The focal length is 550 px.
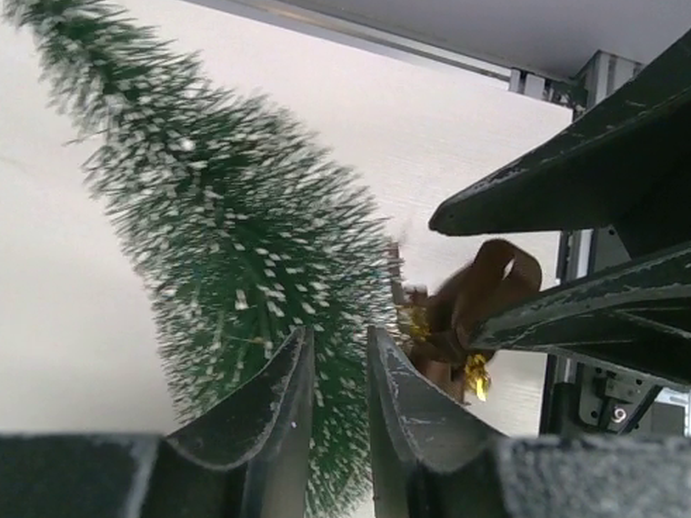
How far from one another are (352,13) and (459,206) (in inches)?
20.60

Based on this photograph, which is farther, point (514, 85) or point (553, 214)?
point (514, 85)

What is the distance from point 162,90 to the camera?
15.6cm

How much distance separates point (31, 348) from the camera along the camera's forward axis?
0.454m

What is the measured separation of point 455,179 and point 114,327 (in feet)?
1.150

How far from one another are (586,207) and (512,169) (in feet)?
0.110

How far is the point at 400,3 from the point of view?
2.033ft

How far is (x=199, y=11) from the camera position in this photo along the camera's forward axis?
0.581m

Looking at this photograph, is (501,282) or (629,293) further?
(501,282)

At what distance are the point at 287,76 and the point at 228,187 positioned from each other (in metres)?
0.441

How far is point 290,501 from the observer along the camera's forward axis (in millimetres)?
101

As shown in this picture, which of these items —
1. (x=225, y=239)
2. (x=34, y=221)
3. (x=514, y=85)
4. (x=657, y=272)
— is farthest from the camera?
(x=514, y=85)

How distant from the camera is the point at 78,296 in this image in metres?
0.472

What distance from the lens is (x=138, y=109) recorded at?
15.5 cm

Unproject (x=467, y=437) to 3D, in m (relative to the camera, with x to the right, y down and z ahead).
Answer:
(0.017, 0.025, 0.077)

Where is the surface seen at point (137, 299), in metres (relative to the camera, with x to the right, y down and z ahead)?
(-0.182, 0.035, 0.478)

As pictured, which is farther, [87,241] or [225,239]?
[87,241]

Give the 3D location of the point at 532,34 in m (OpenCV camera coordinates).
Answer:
(0.211, -0.253, 0.623)

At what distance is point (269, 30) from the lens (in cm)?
58.6

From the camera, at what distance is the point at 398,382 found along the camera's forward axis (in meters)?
0.103

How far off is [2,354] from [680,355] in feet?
1.581

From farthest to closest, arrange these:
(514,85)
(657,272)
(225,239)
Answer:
(514,85), (225,239), (657,272)

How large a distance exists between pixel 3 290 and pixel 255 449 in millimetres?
484
